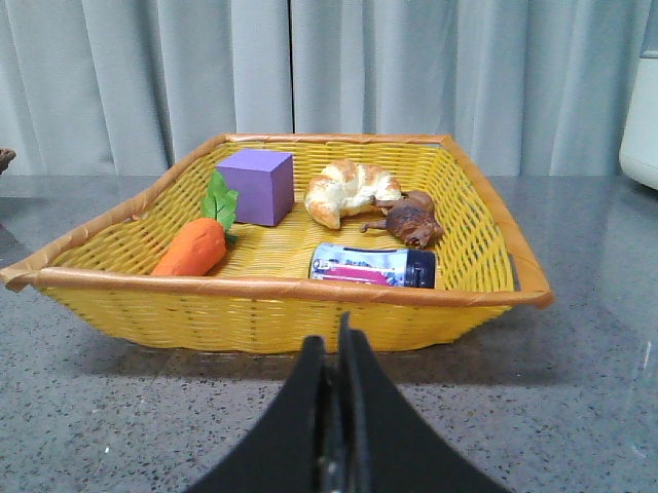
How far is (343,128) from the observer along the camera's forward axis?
76.6cm

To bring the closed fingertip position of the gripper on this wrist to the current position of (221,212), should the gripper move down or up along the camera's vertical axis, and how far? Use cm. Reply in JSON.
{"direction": "up", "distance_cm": 5.2}

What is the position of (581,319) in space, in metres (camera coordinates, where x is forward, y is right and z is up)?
(0.349, 0.175, -0.059)

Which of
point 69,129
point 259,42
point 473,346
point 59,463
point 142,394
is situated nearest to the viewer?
point 59,463

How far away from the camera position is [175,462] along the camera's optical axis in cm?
23.5

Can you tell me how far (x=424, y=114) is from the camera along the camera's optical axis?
74.0cm

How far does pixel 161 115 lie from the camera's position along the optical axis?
781mm

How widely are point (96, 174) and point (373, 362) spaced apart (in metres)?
0.806

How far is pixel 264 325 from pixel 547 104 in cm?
61.7

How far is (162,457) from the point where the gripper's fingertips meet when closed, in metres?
0.161

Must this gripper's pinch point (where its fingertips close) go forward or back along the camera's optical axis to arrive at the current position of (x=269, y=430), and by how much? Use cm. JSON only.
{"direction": "back", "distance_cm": 4.1}

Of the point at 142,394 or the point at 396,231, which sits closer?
the point at 142,394

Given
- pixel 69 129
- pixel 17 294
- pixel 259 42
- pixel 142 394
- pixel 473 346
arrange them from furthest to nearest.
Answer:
pixel 69 129 → pixel 259 42 → pixel 17 294 → pixel 473 346 → pixel 142 394

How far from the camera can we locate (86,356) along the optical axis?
318mm

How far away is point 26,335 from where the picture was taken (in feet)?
1.129

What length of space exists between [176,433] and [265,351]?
68 millimetres

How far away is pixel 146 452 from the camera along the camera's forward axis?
24.1 cm

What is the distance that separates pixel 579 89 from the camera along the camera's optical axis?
70.7cm

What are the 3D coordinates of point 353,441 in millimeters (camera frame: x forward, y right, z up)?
(76, 4, -31)

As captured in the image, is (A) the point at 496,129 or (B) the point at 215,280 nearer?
(B) the point at 215,280

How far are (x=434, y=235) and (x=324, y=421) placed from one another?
0.380 meters

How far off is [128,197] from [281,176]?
0.273 m

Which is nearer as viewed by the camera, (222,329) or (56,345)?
(222,329)

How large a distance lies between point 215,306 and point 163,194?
23.1cm

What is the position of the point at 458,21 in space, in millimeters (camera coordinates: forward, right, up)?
(708, 184, 297)

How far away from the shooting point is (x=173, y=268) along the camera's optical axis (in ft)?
1.180

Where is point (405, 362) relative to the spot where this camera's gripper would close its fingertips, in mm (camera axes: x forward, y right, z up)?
(189, 45, -45)
